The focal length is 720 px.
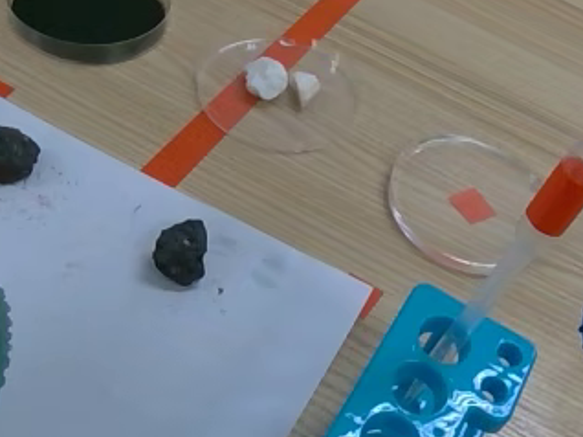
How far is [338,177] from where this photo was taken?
1.261ft

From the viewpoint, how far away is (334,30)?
1.509 ft

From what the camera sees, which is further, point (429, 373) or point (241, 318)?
point (241, 318)

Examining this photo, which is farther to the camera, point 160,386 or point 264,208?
point 264,208

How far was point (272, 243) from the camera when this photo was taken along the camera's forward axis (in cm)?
35.0

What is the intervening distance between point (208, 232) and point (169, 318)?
0.050m

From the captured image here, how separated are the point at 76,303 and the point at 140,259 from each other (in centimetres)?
3.5

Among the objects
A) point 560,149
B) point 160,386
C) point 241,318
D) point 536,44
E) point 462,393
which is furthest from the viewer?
point 536,44

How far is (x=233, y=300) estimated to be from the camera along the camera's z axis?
32.8 cm

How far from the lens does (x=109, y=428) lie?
0.934ft

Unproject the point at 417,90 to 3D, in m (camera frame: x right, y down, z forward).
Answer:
(0.076, -0.076, 0.436)

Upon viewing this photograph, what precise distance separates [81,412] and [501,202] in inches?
9.34

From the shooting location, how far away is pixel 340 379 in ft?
1.018

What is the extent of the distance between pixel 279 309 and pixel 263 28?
199mm

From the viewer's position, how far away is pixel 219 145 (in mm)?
386

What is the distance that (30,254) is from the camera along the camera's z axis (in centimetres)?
33.0

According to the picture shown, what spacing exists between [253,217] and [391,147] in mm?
94

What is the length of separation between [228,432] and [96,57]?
0.224 metres

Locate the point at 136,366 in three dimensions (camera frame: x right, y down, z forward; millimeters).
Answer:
(-64, 62, 303)

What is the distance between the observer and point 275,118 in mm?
404

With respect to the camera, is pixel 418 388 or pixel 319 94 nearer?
pixel 418 388

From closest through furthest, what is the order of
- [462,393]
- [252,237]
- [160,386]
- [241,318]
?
[462,393] → [160,386] → [241,318] → [252,237]

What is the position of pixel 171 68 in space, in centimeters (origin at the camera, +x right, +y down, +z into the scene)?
(-6.6, -8.2, 41.8)
